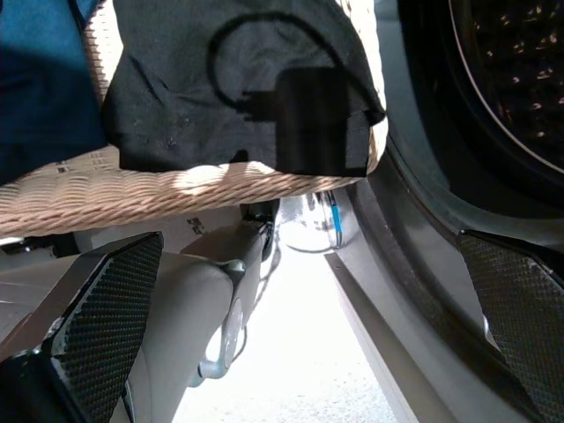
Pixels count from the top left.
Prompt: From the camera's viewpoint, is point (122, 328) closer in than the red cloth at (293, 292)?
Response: no red cloth in this image

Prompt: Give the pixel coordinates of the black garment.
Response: (239, 78)

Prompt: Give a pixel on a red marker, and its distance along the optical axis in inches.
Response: no red marker in view

